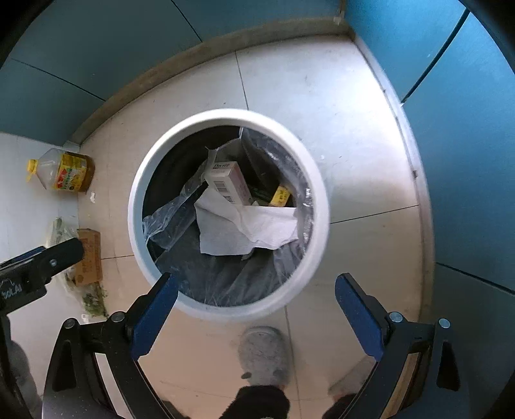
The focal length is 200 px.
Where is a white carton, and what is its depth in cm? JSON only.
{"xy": [226, 178], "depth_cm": 27.5}
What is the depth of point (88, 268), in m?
0.553
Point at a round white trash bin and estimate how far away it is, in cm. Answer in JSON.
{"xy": [254, 121], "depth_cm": 19.1}
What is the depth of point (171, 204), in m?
0.274
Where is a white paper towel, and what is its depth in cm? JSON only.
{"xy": [231, 228], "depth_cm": 32.5}
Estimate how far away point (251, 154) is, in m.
0.259
